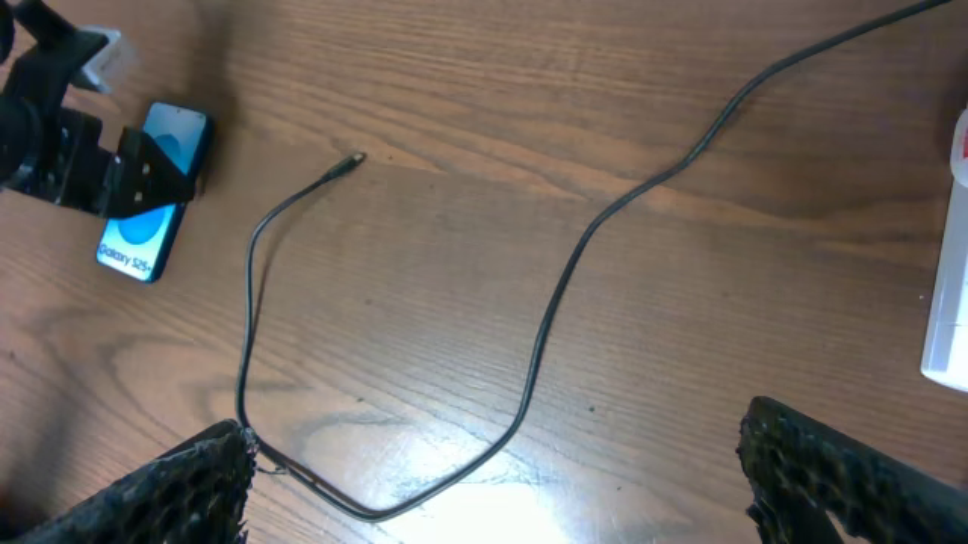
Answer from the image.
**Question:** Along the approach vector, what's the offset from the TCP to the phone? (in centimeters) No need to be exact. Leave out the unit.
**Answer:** 32

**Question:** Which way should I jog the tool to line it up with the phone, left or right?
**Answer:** left

